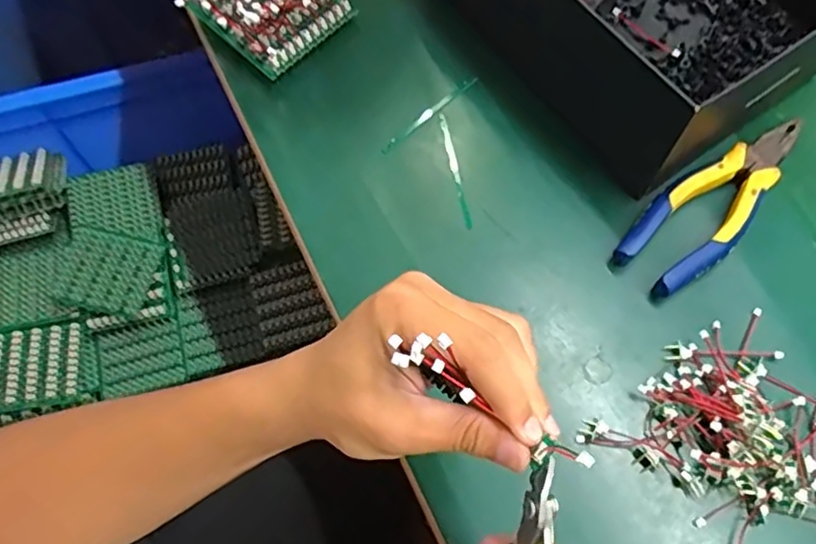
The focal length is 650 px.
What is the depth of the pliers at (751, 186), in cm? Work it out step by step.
Edge pixels: (800, 121), (650, 300)
Physical span across the line of sight ~ 14.9 cm
Span in pixels = sqrt((800 - 650)**2 + (300 - 121)**2) = 234 px
Depth = focal length * physical span / span in pixels = 650 * 14.9 / 234 = 41.4 cm
